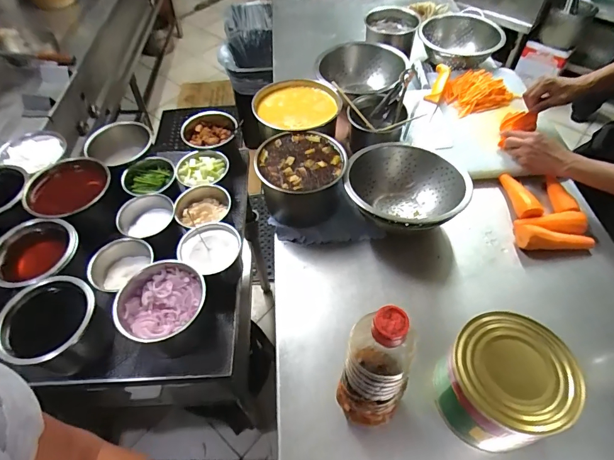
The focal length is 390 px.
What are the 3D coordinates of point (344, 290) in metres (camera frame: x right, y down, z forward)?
(0.069, 0.111, 0.715)

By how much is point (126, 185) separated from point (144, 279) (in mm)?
299

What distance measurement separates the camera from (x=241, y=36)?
79.19 inches

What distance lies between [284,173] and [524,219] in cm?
48.0

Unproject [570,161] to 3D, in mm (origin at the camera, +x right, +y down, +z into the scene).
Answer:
(530, -137, 778)

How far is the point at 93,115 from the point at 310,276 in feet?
4.110

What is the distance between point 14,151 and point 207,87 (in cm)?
171.4

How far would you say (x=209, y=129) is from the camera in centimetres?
101.6

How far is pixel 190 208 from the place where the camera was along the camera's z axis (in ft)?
2.869

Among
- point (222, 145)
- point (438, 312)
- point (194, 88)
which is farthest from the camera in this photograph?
point (194, 88)

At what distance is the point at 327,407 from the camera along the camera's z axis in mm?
590

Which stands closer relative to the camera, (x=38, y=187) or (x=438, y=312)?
(x=438, y=312)

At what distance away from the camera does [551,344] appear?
1.610 ft

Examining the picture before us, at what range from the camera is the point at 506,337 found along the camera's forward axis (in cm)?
51.1

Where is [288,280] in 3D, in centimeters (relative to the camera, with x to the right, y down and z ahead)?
(-3.5, 9.6, 73.0)

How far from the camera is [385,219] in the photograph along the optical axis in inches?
26.96

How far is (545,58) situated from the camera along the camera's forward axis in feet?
7.020

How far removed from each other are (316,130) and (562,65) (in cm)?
205.0

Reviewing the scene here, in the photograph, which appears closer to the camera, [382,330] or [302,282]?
[382,330]

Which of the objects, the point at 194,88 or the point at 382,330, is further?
the point at 194,88

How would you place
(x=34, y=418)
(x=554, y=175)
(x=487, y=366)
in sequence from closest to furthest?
(x=34, y=418), (x=487, y=366), (x=554, y=175)

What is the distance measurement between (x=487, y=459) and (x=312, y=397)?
0.843 ft

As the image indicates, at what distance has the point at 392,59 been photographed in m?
1.016
